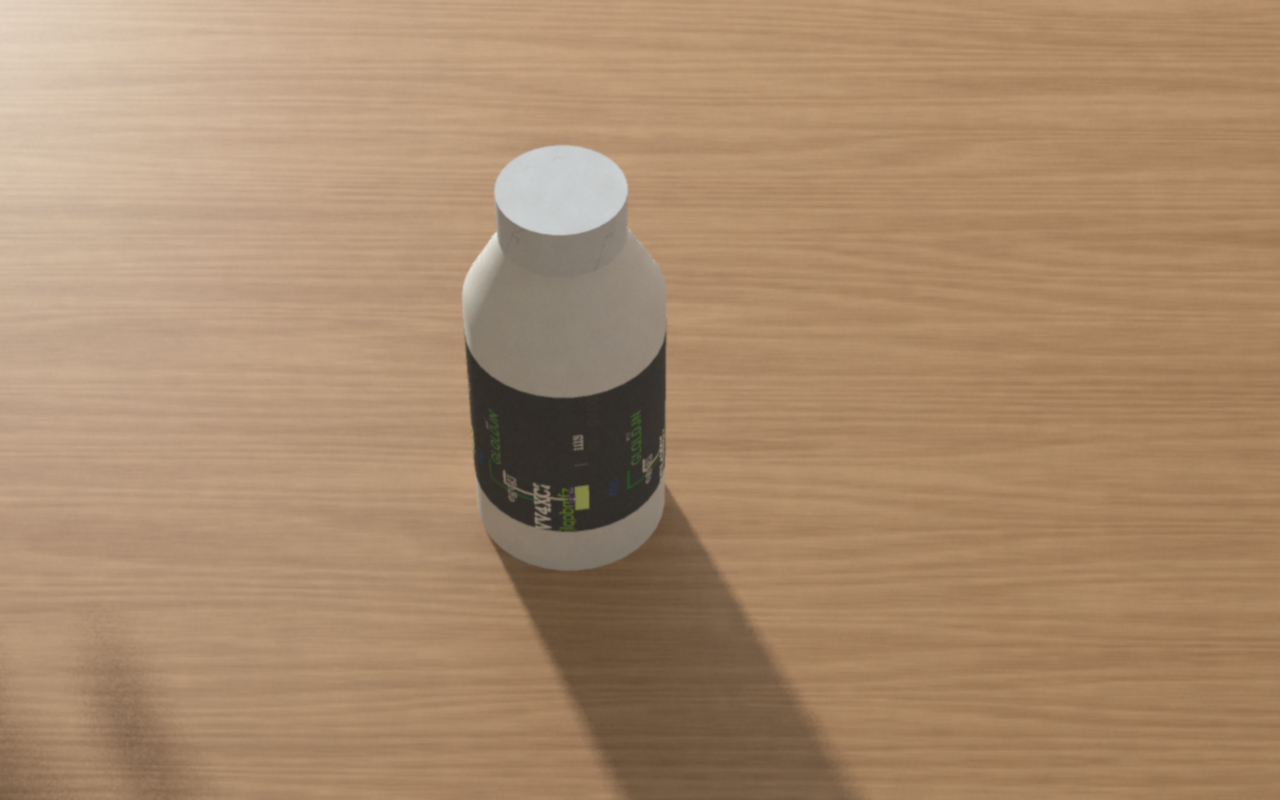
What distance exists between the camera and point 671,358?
0.678 metres

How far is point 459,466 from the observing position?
0.652 metres

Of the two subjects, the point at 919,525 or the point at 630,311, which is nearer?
the point at 630,311

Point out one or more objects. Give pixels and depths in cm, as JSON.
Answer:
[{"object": "bottle", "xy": [566, 366], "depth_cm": 57.4}]

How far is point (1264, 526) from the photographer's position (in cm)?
63.7

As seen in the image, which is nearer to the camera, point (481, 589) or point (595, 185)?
point (595, 185)

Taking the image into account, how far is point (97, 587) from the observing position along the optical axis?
62.4 cm

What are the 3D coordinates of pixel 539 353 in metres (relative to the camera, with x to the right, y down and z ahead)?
(-0.023, -0.011, 0.574)

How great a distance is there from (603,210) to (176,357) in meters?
0.168

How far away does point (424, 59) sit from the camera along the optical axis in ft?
2.508

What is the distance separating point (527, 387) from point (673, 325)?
0.368 ft

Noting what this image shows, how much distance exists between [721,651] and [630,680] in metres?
0.024

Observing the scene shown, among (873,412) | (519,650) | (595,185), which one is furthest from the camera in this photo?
(873,412)

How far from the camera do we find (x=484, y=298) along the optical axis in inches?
22.80

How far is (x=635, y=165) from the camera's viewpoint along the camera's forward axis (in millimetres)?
731

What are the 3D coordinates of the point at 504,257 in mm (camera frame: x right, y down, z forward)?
(-31, -32, 573)

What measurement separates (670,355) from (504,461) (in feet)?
0.289

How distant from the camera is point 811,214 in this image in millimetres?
717
